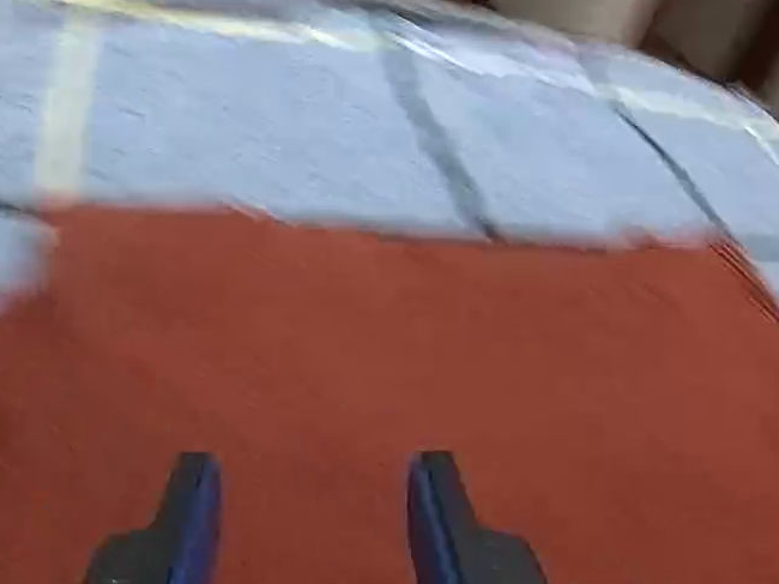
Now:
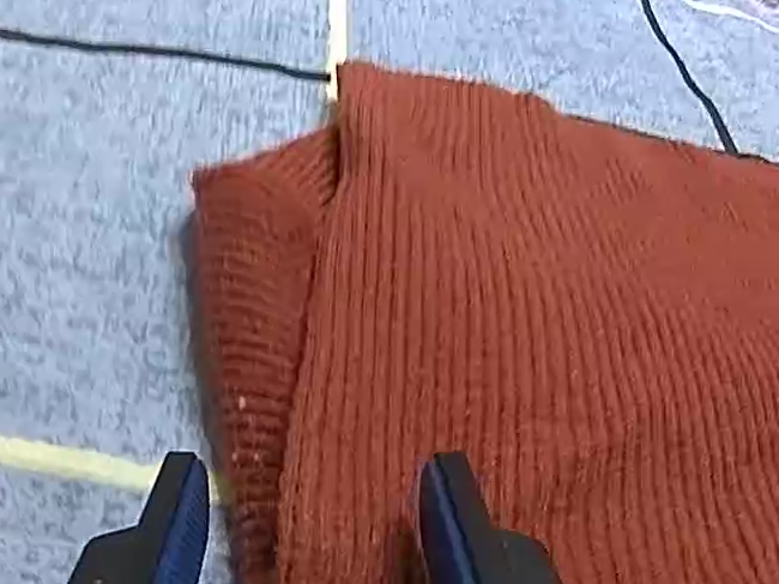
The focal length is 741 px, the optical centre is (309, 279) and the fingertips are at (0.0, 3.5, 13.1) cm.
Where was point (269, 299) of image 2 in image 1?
out of view
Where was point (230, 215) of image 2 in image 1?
out of view
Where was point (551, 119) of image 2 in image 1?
[272, 234]
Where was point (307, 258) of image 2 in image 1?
[15, 429]
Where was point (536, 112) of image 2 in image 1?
[255, 229]
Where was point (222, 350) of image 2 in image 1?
out of view
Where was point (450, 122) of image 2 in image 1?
[161, 258]
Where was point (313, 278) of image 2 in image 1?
[22, 450]
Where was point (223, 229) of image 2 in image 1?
out of view
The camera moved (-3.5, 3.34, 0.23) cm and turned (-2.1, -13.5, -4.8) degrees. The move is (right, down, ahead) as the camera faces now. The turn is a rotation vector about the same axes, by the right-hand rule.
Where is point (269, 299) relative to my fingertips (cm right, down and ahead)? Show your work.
Match in image 1: out of view, so can't triangulate
Depth by eye ~ 16.2 cm
Right of the camera = (x - centre x) * depth / focal length = (269 - 309) * 16.2 / 741 = -0.9 cm
Down from the camera = (y - centre y) * depth / focal length = (299 - 279) * 16.2 / 741 = 0.4 cm
Offset = (right, down, depth) - fingertips = (-0.9, 0.4, 16.2) - (0.0, 3.5, 13.1) = (-0.9, -3.1, 3.1) cm
Would closing now pinch that exact spot? no
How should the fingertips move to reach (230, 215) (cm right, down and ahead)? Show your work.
Match in image 1: out of view, so can't triangulate
Depth by eye ~ 17.8 cm
Right of the camera = (x - centre x) * depth / focal length = (230 - 309) * 17.8 / 741 = -1.9 cm
Down from the camera = (y - centre y) * depth / focal length = (215 - 279) * 17.8 / 741 = -1.5 cm
Offset = (right, down, depth) - fingertips = (-1.9, -1.5, 17.8) - (0.0, 3.5, 13.1) = (-1.9, -5.0, 4.7) cm
Would closing now pinch that exact spot? no
